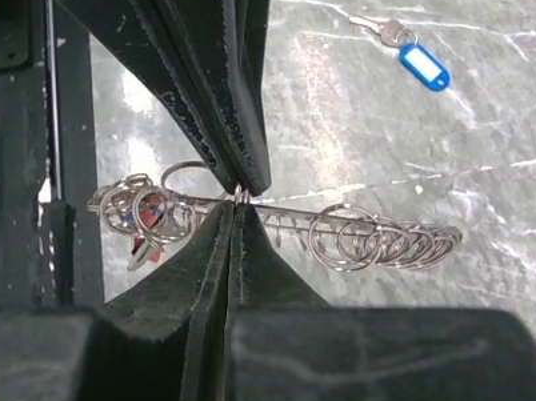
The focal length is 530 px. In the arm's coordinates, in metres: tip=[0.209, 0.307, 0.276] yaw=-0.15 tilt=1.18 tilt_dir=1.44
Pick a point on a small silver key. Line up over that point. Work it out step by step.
Small silver key: at (392, 32)
Where the gripper would land: (267, 275)
Gap right in the picture ~ 0.109 m
Gap up in the picture ~ 0.202 m
Picture right, in the arm's axes = (cos(yaw), sin(yaw)) = (cos(-0.15), sin(-0.15)) = (0.989, -0.149)
Picture up, in the arm's axes = (-sin(yaw), cos(yaw)) = (0.149, 0.989)
Move = gap right * picture right + gap up * picture up = 0.109 * (0.989, -0.149) + 0.202 * (0.149, 0.989) = (0.138, 0.184) m
New position = tip + move = (0.209, 0.307) + (0.138, 0.184) = (0.347, 0.491) m
Length of the move = sqrt(0.138**2 + 0.184**2) = 0.230 m
Lined up to begin with (within 0.02 m)? 0.230 >= 0.02, so no
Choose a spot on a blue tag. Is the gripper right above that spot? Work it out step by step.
Blue tag: at (416, 57)
Where the gripper would land: (267, 275)
Gap right in the picture ~ 0.126 m
Gap up in the picture ~ 0.176 m
Picture right, in the arm's axes = (cos(yaw), sin(yaw)) = (cos(-0.15), sin(-0.15)) = (0.989, -0.149)
Picture up, in the arm's axes = (-sin(yaw), cos(yaw)) = (0.149, 0.989)
Move = gap right * picture right + gap up * picture up = 0.126 * (0.989, -0.149) + 0.176 * (0.149, 0.989) = (0.151, 0.155) m
New position = tip + move = (0.209, 0.307) + (0.151, 0.155) = (0.360, 0.462) m
Length of the move = sqrt(0.151**2 + 0.155**2) = 0.216 m
Lined up (within 0.02 m)? 0.216 >= 0.02, so no
